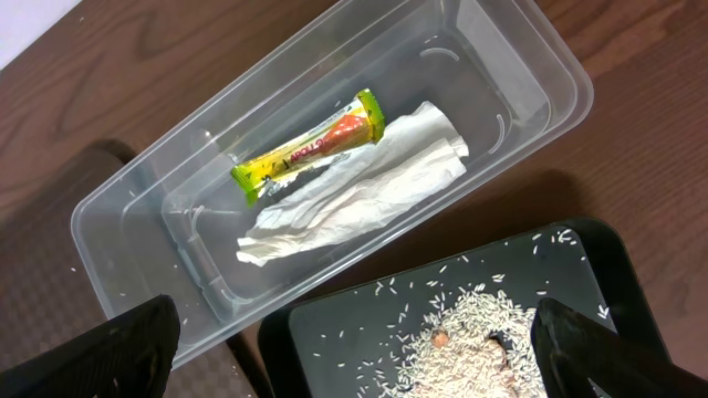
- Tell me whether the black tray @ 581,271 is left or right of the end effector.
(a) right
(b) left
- (a)
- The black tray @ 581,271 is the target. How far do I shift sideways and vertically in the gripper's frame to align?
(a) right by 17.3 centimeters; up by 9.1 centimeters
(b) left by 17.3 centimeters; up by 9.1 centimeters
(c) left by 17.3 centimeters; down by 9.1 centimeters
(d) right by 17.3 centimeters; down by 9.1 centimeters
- (d)
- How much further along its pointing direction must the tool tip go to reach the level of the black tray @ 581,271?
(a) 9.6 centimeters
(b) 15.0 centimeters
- (b)
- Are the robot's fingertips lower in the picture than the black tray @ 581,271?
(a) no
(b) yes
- (b)
